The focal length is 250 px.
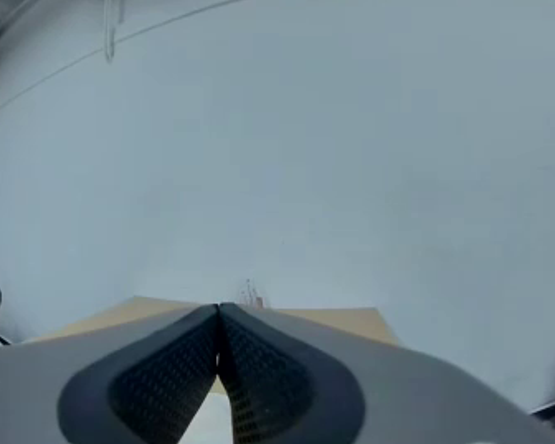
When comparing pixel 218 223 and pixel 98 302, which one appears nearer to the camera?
pixel 218 223

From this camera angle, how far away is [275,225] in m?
0.921

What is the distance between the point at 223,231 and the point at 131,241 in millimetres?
467

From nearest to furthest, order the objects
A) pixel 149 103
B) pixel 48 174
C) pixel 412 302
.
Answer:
pixel 412 302 < pixel 149 103 < pixel 48 174

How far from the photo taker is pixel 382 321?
30.03 inches

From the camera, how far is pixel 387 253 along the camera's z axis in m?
0.869

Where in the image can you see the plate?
(202,425)

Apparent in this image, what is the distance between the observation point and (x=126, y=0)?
1001 millimetres

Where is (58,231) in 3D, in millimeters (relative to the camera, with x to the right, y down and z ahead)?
(-1250, 99, 1111)

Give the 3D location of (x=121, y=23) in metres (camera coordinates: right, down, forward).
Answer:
(-0.893, -1.184, 1.012)

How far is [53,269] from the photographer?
1.131 m

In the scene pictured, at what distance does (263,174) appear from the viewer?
92.1cm

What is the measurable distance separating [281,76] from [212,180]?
506 mm

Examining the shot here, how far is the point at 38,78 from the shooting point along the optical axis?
1125 millimetres

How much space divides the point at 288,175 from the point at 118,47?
1.242 meters

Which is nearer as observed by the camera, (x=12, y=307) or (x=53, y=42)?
(x=53, y=42)

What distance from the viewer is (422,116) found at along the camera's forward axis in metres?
0.835

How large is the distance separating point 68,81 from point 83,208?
887mm
